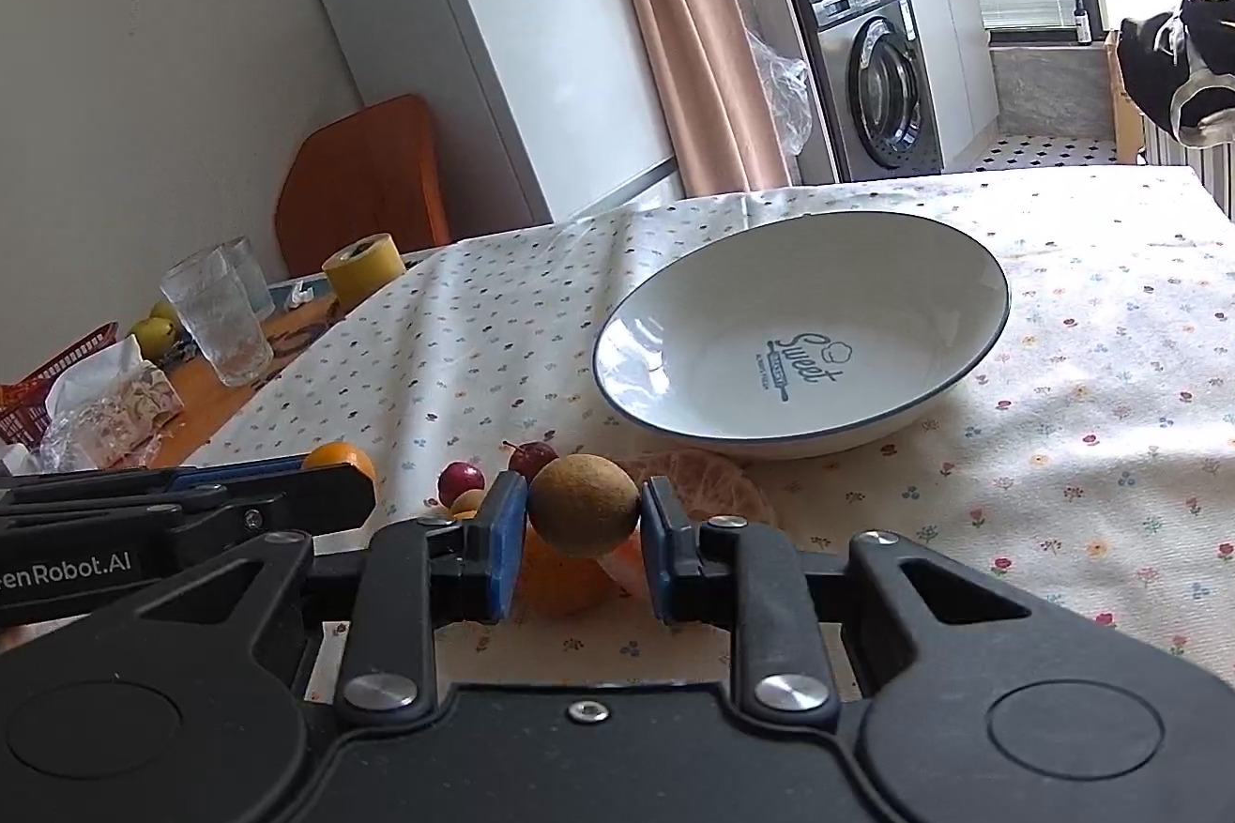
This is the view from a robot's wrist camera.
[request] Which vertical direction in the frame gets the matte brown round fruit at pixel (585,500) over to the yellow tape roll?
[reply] Up
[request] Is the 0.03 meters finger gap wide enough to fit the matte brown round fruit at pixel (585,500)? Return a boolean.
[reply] True
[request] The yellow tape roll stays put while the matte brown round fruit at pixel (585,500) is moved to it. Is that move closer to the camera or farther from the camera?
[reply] Farther
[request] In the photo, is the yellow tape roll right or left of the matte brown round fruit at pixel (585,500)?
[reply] Left
